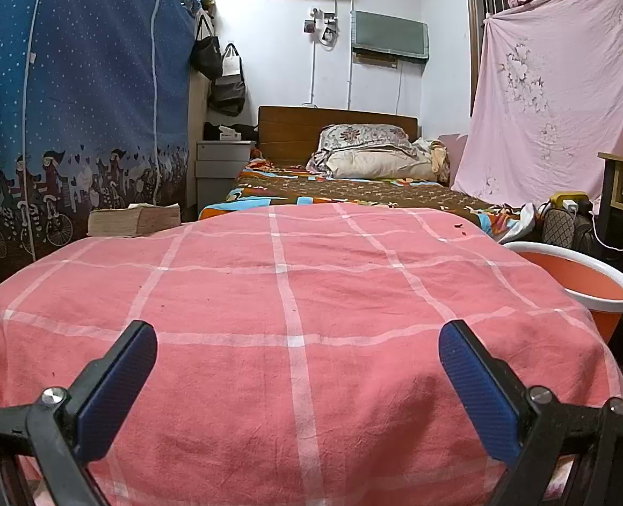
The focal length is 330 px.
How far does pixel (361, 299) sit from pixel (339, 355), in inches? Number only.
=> 2.8
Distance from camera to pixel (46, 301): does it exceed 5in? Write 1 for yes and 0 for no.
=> 1
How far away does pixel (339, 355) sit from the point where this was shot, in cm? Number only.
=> 18.1
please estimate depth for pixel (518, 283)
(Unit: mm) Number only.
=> 283
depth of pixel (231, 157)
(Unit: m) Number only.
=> 2.326
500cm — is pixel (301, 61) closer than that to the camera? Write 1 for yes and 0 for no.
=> 1
